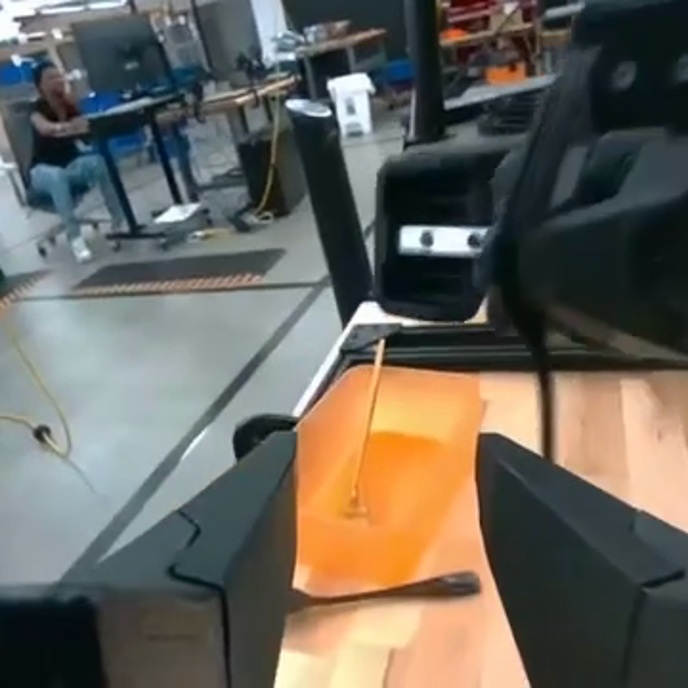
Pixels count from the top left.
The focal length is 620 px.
<question>How far are the tips of the gripper jaws from the orange bin near (367, 547) in centimeters? Number only.</question>
<answer>33.0</answer>
